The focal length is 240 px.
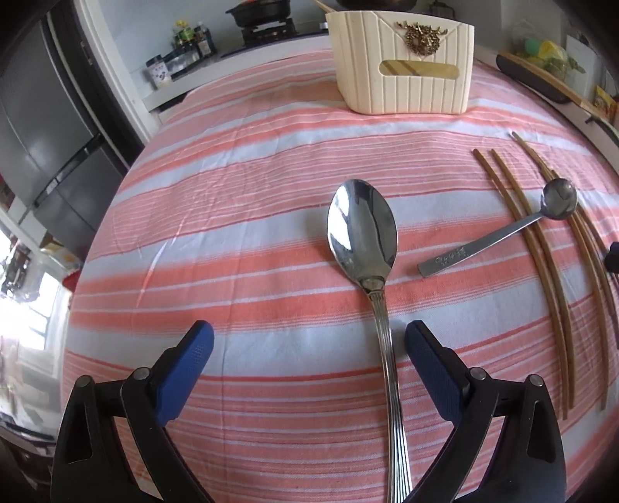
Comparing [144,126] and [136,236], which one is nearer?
[136,236]

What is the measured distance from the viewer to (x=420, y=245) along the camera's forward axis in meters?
0.134

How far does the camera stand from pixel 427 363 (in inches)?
3.25

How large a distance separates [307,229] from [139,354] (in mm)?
149

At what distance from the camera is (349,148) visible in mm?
194

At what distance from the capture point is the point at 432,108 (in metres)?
0.211

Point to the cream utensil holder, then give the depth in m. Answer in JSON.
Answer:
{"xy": [404, 77], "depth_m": 0.185}

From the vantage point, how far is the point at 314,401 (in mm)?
100

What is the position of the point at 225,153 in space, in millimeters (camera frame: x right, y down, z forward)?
(-88, -110, 229)

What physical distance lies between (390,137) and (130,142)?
29.24 inches

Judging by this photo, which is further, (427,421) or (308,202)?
(308,202)

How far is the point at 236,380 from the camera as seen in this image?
111 mm

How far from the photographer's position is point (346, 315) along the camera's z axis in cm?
12.1

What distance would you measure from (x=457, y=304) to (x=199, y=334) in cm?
13.4

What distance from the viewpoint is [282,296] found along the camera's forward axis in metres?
0.133

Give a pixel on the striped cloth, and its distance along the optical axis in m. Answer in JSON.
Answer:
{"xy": [252, 216], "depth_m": 0.171}

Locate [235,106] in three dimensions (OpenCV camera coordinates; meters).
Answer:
(-0.112, -0.233, 0.308)

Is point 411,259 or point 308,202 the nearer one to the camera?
point 411,259

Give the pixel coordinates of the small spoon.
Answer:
(557, 199)

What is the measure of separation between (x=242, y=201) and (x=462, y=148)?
208 millimetres

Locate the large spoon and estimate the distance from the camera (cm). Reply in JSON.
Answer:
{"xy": [363, 231], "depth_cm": 13.2}
